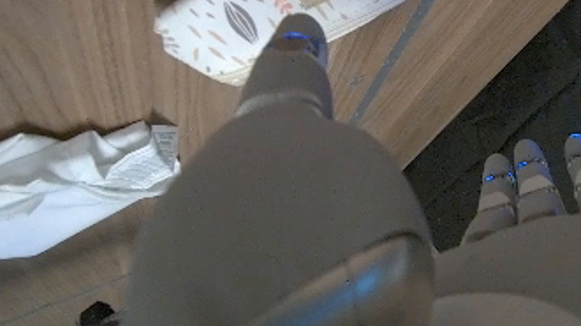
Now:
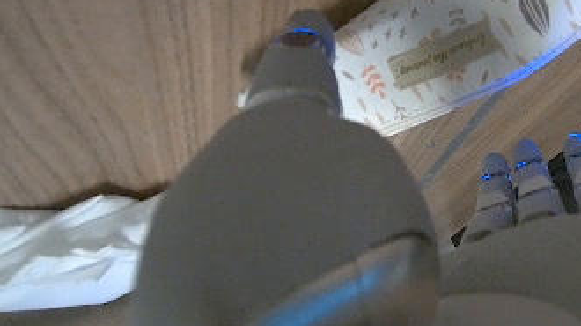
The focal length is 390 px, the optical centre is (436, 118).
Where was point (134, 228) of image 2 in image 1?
[61, 164]
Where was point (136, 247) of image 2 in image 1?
[67, 183]
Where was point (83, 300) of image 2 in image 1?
[13, 249]
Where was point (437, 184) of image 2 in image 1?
[367, 123]
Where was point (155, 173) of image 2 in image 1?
[76, 111]
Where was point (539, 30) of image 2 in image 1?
out of view
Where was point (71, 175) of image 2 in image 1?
out of view
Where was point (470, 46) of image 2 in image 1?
out of view
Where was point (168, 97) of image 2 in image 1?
[82, 29]
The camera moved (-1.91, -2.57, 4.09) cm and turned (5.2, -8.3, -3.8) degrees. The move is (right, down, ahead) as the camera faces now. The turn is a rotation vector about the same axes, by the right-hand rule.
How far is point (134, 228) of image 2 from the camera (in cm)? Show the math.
Same point in image 1: (61, 164)
Lens distortion: small, but non-square pixels can throw off triangulation
Estimated depth ≈ 23.8 cm
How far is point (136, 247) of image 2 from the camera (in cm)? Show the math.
Same point in image 1: (67, 183)
Lens distortion: small, but non-square pixels can throw off triangulation
Estimated depth ≈ 23.9 cm
